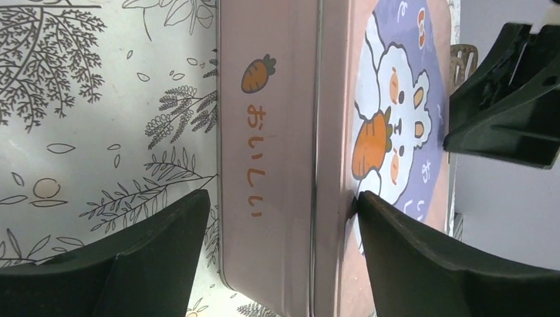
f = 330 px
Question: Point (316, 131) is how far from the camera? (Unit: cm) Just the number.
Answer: 13

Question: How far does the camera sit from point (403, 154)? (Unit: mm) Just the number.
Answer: 190

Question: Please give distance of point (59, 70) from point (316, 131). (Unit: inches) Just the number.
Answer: 4

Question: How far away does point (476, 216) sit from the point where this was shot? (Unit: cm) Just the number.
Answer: 70

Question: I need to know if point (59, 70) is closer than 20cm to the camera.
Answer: yes

